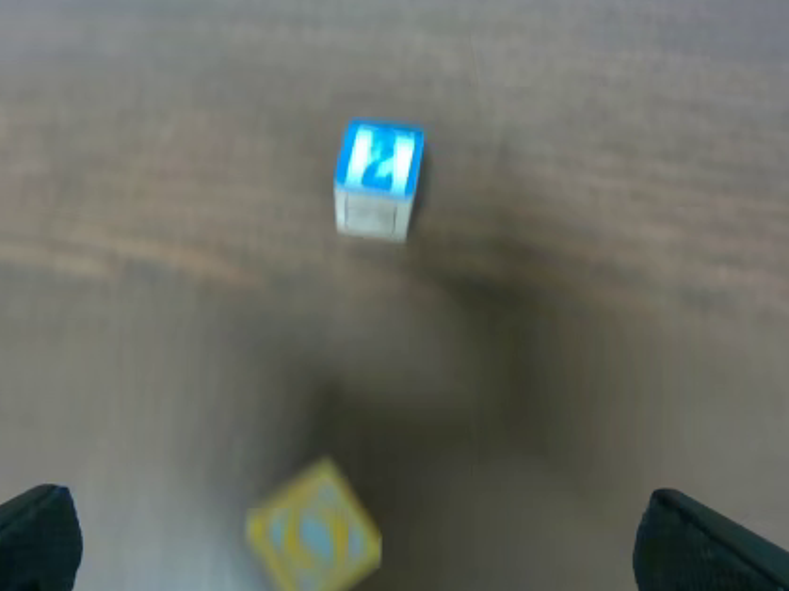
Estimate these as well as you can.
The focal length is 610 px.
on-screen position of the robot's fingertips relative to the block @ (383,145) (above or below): below
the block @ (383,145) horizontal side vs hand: right
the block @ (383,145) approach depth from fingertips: 0.16 m
